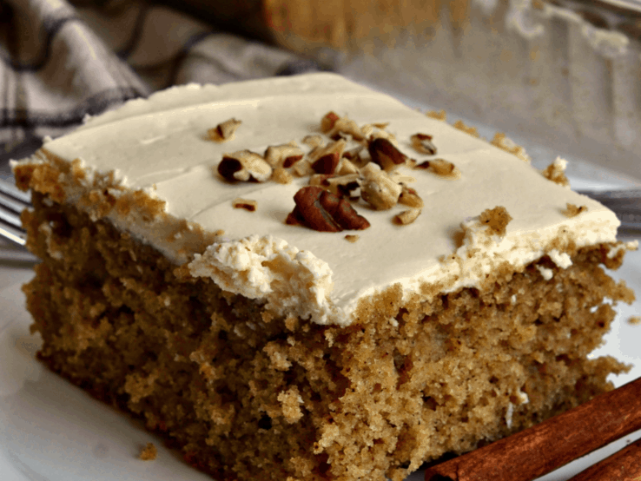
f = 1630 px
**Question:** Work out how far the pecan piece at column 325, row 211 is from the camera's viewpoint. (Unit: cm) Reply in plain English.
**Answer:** Relative to the camera, the pecan piece at column 325, row 211 sits at a depth of 26 cm.

